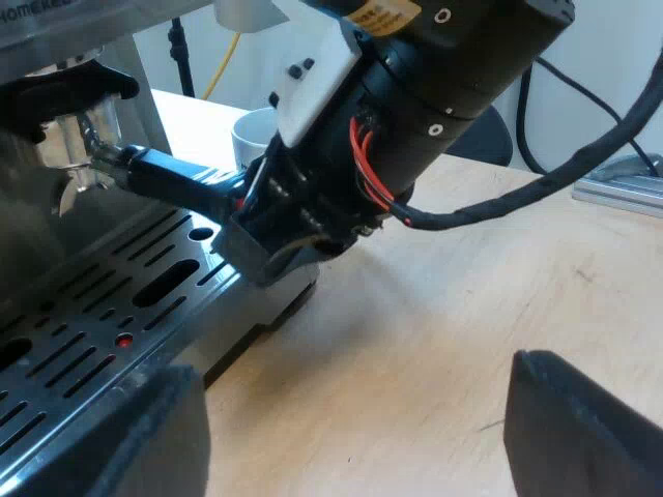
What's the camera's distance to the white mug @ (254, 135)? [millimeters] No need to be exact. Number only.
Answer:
556
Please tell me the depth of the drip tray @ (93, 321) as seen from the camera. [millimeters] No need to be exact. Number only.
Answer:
394
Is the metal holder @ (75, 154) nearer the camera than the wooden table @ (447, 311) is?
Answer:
yes
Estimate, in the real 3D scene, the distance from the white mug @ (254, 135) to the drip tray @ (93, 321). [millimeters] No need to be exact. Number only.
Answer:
235
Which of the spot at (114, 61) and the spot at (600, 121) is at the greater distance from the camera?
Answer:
spot at (600, 121)
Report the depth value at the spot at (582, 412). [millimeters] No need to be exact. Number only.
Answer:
91
